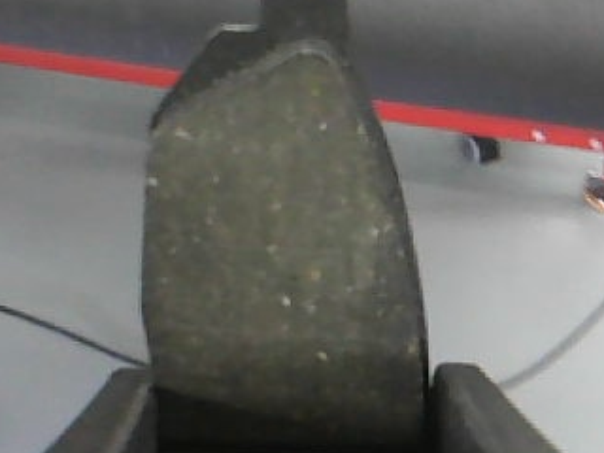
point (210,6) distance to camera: 0.55 metres
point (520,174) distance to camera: 1.49 metres
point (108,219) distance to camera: 1.45 metres
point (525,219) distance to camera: 1.44 metres
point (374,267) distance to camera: 0.12 metres
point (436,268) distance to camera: 1.38 metres
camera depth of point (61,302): 1.35 metres
